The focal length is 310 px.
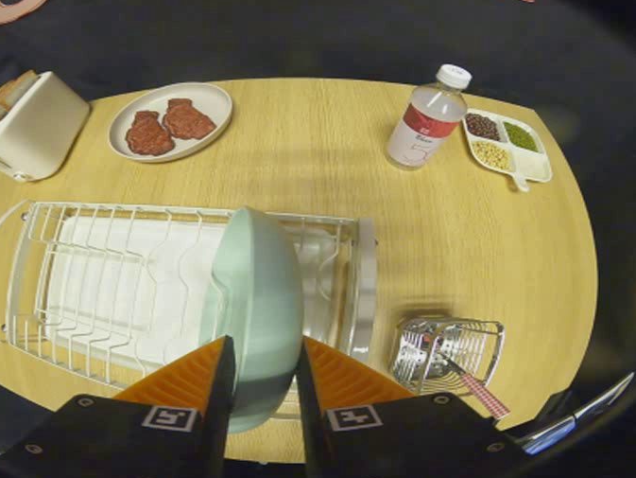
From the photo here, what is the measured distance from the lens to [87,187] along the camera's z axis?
0.36 meters

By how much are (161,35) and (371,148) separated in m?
0.40

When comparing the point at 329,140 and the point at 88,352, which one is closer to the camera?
the point at 88,352

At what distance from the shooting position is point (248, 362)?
10.9 centimetres

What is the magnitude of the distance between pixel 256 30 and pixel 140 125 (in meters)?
0.25

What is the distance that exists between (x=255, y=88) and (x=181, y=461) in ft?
1.66

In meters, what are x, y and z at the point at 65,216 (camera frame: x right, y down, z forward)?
(-0.365, -0.039, 0.343)

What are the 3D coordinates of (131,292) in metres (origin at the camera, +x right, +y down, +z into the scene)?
(-0.227, 0.079, 0.328)

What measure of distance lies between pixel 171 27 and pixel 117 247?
40.9cm

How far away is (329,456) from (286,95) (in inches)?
18.90

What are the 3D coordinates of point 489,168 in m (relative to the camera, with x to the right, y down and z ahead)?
(0.259, -0.114, 0.400)

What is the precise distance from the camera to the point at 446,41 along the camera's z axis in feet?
1.21

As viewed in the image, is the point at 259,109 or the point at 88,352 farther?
the point at 259,109

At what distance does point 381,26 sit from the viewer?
0.36 m

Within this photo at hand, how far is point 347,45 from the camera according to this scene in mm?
401

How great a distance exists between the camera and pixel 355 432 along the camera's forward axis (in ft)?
0.22

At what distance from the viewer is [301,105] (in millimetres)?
417

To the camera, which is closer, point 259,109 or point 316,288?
point 316,288

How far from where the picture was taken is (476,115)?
41.2 cm

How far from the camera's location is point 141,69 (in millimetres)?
419

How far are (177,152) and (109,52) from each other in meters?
0.31
